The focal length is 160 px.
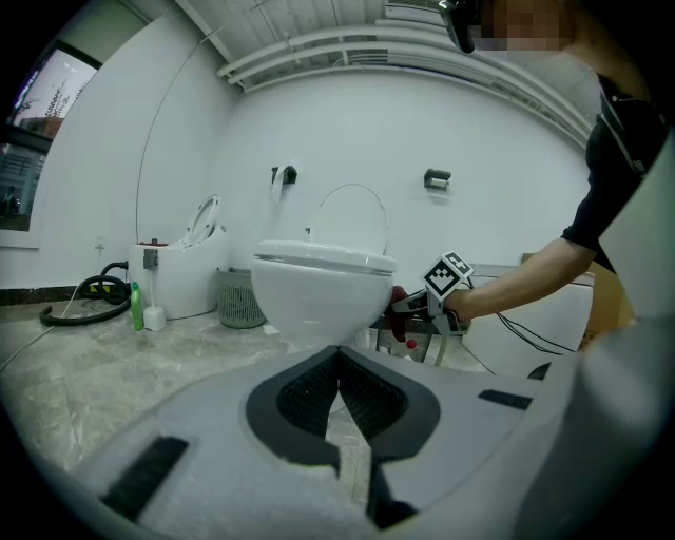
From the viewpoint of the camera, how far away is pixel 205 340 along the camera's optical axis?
582 millimetres

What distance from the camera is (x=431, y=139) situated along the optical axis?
95.0cm

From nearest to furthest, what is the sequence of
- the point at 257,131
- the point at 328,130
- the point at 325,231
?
the point at 325,231
the point at 328,130
the point at 257,131

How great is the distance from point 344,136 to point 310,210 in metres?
0.691

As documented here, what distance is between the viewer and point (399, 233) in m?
1.018

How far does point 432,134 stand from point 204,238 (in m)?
1.843

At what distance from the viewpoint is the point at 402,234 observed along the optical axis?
1014 mm

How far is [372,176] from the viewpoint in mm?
1041

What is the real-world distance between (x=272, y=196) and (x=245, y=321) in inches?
32.81

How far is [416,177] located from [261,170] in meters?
1.279

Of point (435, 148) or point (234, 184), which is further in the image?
point (234, 184)

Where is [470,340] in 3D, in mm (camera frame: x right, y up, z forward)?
(769, -414, 711)

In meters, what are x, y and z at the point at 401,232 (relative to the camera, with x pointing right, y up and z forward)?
(0.432, 0.241, 1.016)

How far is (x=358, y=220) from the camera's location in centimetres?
71.9

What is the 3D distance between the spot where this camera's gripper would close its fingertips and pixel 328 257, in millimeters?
122

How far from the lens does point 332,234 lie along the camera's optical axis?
0.719 meters

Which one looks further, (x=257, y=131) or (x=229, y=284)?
(x=257, y=131)

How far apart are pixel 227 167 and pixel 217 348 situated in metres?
1.690

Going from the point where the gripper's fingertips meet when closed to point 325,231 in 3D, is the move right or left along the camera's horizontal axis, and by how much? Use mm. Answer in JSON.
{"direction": "left", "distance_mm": 62}

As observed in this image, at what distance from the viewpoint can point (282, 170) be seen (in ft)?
3.380

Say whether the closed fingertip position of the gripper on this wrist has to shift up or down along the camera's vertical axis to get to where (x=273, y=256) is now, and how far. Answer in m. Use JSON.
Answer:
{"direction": "up", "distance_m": 0.070}

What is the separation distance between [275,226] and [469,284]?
1229mm

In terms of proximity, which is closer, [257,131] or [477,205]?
[477,205]

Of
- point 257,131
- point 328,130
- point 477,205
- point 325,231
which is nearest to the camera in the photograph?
point 325,231

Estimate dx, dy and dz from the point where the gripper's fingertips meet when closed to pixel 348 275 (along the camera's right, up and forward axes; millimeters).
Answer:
(8, 43, 110)

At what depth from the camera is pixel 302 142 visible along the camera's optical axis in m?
1.136

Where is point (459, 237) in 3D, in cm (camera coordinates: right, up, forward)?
(84.9, 21.2, 94.0)
